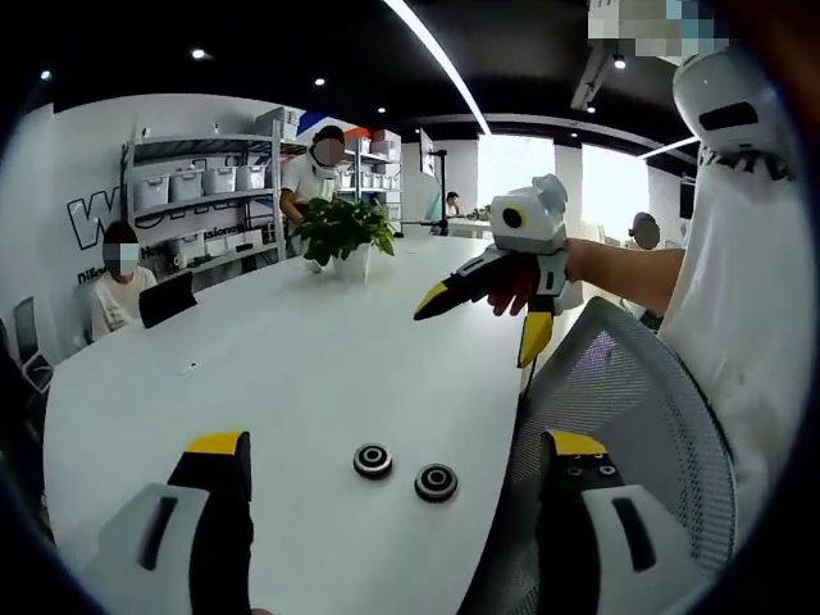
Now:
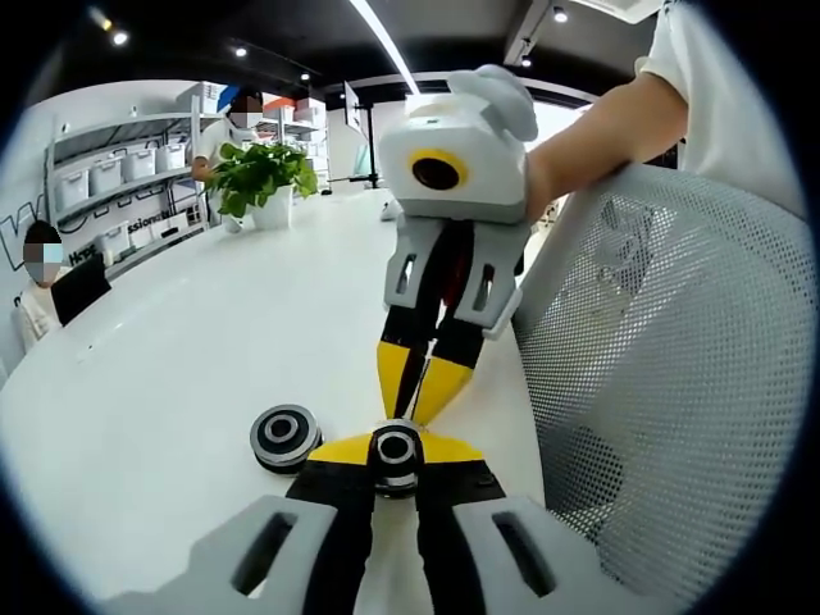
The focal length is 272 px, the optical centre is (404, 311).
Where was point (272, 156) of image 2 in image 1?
[355, 215]
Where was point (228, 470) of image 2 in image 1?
[335, 473]
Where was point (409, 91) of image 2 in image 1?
[481, 131]
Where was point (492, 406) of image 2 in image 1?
[485, 460]
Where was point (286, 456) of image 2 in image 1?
[375, 469]
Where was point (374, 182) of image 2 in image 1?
[443, 229]
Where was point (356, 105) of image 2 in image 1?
[431, 151]
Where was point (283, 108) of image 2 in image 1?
[360, 139]
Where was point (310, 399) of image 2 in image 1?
[388, 439]
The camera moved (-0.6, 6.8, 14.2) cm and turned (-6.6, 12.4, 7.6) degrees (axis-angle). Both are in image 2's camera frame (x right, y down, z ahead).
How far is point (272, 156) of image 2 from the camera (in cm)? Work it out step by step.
Match in image 1: (355, 215)
Lens distortion: too large to triangulate
Estimated depth ≈ 62.6 cm
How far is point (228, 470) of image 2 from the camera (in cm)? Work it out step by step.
Match in image 1: (335, 473)
Lens distortion: too large to triangulate
Estimated depth ≈ 11.6 cm
